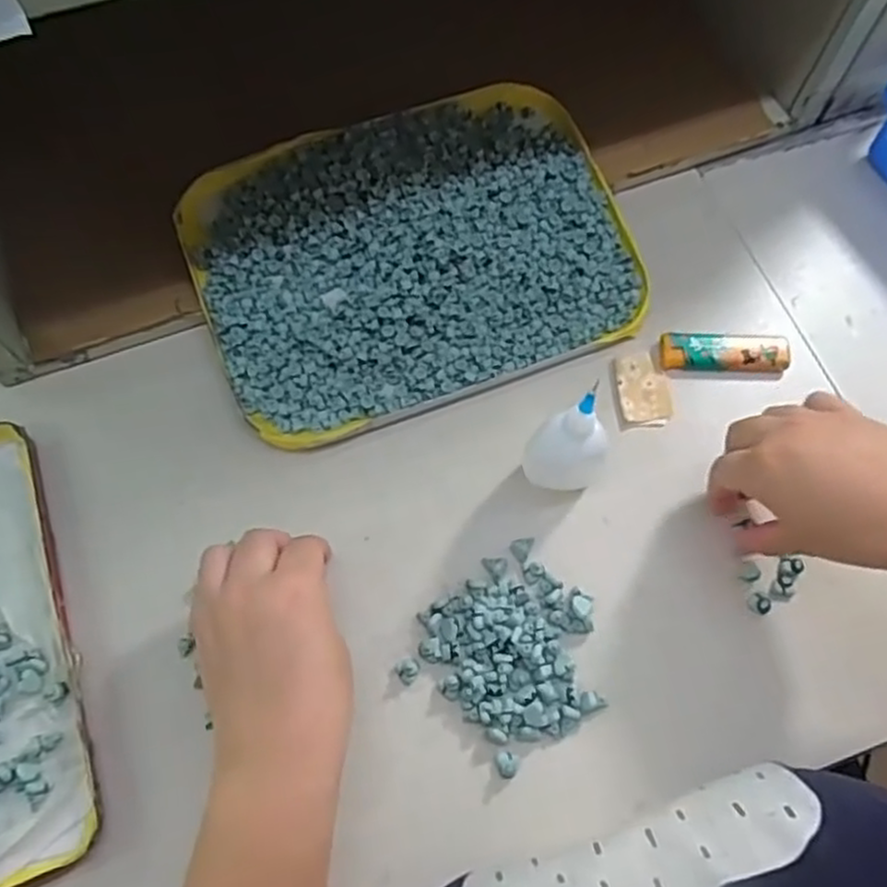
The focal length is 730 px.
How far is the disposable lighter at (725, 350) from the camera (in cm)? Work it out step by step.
Opposite edges: (658, 351), (791, 355)
Physical span ≈ 8.4 cm
Apparent span = sqrt((791 - 658)^2 + (355 - 351)^2) = 133 px
Distance from the camera = focal length * physical span / apparent span = 730 * 8.4 / 133 = 46.1 cm
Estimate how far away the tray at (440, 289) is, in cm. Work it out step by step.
Opposite edges: (209, 329), (609, 187)
Physical span ≈ 27.3 cm
Apparent span = sqrt((609 - 209)^2 + (329 - 187)^2) = 424 px
Distance from the camera = focal length * physical span / apparent span = 730 * 27.3 / 424 = 47.0 cm
